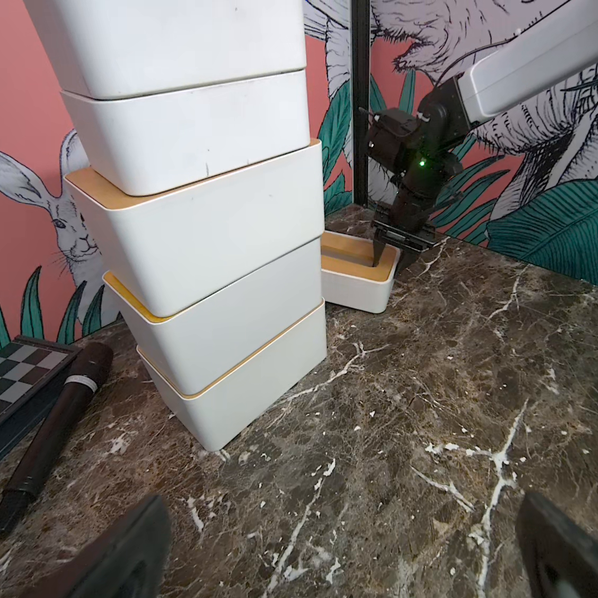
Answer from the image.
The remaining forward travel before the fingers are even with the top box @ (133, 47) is 20 cm.
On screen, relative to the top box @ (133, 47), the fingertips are lower.
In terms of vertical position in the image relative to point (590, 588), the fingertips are further up.
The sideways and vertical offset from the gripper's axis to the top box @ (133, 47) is 13 cm left and 12 cm up.
